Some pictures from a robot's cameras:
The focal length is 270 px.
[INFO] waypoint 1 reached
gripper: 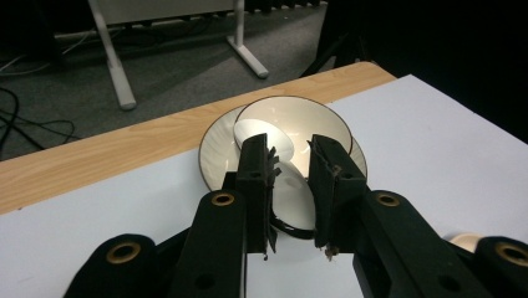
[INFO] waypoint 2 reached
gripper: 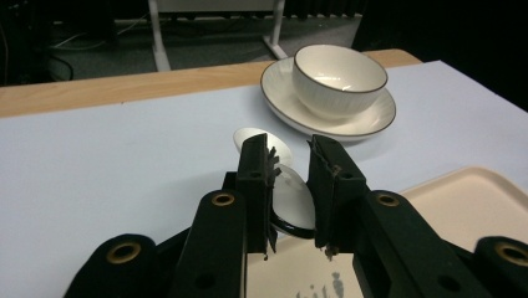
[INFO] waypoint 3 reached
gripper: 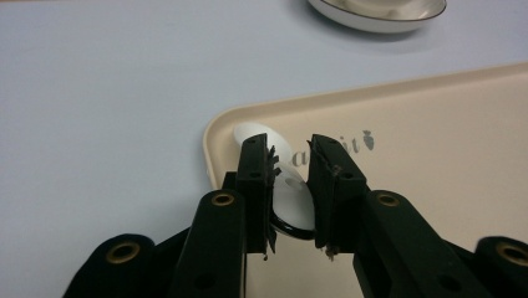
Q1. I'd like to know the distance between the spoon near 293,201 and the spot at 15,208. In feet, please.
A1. 0.6

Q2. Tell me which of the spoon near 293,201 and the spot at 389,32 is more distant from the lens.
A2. spot at 389,32

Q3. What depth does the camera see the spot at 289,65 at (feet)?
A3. 0.9

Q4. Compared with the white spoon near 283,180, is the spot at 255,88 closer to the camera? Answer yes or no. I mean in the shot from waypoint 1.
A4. No

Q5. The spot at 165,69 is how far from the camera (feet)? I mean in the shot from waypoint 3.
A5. 0.8

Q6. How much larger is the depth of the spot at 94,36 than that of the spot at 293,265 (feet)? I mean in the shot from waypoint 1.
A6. 4.8

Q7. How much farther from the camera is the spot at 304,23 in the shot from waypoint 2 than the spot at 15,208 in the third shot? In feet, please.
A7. 6.9

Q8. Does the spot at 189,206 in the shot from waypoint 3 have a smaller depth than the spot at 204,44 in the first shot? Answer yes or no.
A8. Yes

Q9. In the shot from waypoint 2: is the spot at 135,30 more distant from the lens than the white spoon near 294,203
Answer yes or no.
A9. Yes

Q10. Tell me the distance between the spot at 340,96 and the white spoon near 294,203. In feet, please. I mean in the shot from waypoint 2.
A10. 0.7

